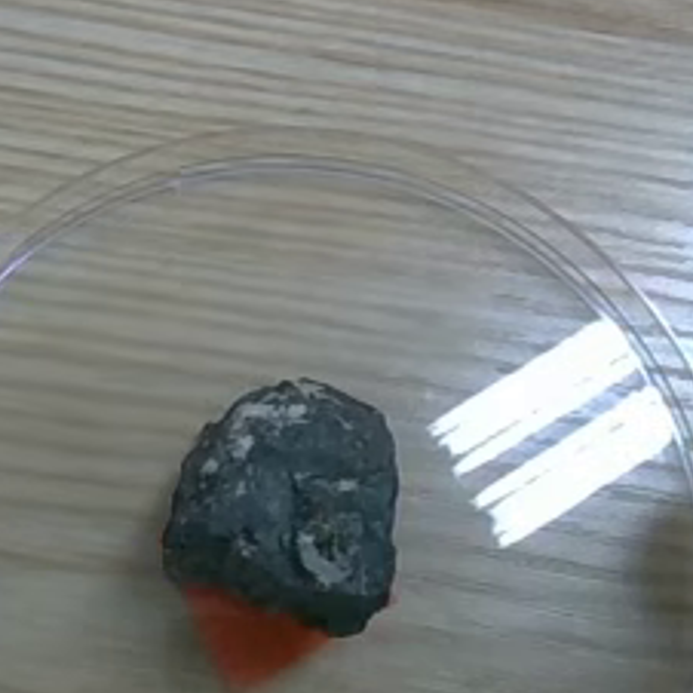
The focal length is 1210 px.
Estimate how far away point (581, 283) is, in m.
0.139
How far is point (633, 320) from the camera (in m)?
0.139
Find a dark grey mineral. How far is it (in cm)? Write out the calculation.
Pixel: (286, 501)
Endpoints: (261, 605), (335, 390)
Apparent size = sqrt((335 - 261)^2 + (605 - 390)^2) = 227 px
True size ≈ 2.4 cm
Depth = focal length * true size / apparent size = 1210 * 2.4 / 227 = 12.8 cm
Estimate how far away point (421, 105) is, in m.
0.145
